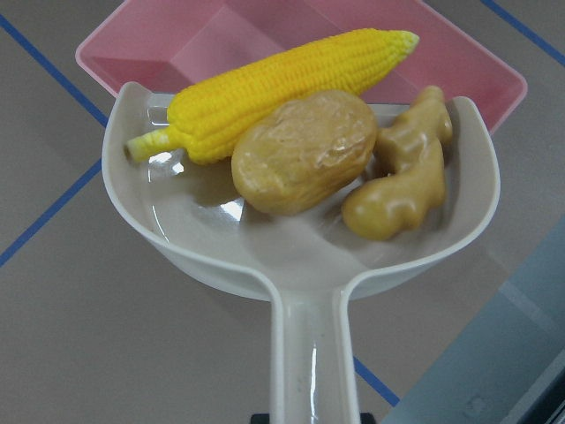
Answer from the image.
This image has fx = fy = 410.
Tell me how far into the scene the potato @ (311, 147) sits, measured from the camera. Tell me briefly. 215 mm from the camera.
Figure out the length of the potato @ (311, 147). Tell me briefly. Somewhere around 86 mm.
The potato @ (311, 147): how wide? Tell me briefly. roughly 55 mm
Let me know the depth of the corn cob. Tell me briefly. Estimated at 228 mm.
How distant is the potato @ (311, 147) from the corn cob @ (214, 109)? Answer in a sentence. It comes to 59 mm.
